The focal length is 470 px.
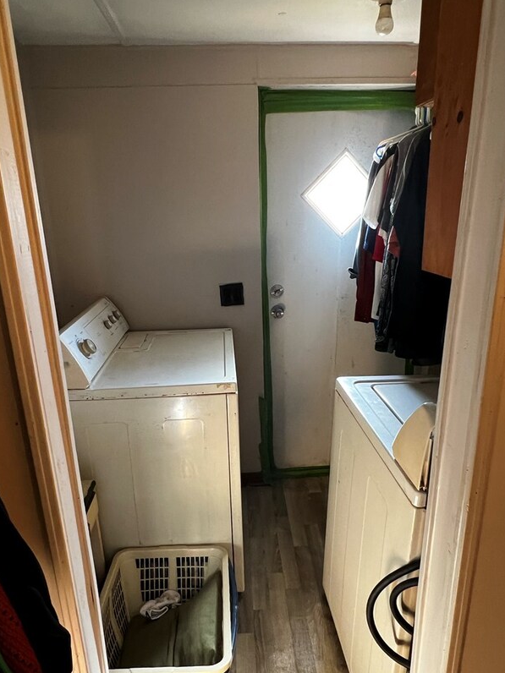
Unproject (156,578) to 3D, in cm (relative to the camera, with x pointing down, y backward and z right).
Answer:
(93, -180, -37)

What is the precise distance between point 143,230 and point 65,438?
1556 mm

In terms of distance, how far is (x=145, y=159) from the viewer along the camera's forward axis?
216cm

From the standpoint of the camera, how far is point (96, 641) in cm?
99

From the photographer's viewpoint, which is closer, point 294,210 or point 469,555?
point 469,555

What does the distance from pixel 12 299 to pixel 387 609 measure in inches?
43.6

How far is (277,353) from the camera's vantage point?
2530 mm

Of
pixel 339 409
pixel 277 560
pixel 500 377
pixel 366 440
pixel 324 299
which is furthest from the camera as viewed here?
pixel 324 299

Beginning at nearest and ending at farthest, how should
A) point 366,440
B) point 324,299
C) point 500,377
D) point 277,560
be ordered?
point 500,377, point 366,440, point 277,560, point 324,299

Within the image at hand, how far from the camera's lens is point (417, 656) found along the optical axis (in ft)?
3.19

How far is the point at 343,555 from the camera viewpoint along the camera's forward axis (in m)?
1.55

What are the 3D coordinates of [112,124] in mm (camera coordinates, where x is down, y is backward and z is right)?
(-937, -2108, -621)

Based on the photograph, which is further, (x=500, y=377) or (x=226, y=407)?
(x=226, y=407)

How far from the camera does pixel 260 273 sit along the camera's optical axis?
7.64ft

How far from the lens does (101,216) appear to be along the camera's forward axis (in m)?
2.21

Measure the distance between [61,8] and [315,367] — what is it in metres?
1.88

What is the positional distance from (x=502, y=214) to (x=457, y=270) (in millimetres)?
129

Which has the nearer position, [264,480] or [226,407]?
[226,407]

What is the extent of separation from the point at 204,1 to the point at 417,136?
82cm

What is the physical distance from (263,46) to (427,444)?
1.87 meters

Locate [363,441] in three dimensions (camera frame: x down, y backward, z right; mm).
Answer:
(299, -1336, 314)

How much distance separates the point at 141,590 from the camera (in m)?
1.81

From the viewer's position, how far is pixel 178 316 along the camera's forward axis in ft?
7.73
